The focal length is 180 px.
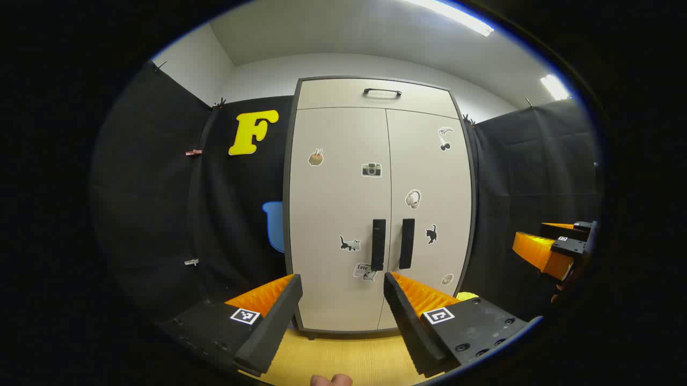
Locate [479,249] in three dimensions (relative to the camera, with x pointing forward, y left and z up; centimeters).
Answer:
(83.8, -92.7, -40.7)

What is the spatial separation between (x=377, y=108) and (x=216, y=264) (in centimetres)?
117.1

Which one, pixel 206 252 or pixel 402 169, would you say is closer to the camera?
pixel 402 169

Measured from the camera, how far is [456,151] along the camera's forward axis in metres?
0.41

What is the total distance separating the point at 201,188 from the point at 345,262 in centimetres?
89.2

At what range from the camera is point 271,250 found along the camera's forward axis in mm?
806

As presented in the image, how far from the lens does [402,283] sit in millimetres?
119

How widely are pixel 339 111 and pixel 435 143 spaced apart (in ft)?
0.96

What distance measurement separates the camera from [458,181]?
40.9 centimetres

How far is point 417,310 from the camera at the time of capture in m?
0.07

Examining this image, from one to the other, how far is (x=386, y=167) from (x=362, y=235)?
204mm

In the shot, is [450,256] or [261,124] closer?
[450,256]

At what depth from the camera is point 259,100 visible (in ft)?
2.74

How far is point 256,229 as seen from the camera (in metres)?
0.80

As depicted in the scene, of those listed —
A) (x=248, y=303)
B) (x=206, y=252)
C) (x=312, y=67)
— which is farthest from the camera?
(x=312, y=67)

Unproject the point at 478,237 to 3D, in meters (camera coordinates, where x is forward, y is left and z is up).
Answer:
(0.845, -0.904, -0.314)

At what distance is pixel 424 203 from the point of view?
0.41 metres

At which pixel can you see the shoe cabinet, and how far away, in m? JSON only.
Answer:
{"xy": [378, 204], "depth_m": 0.416}
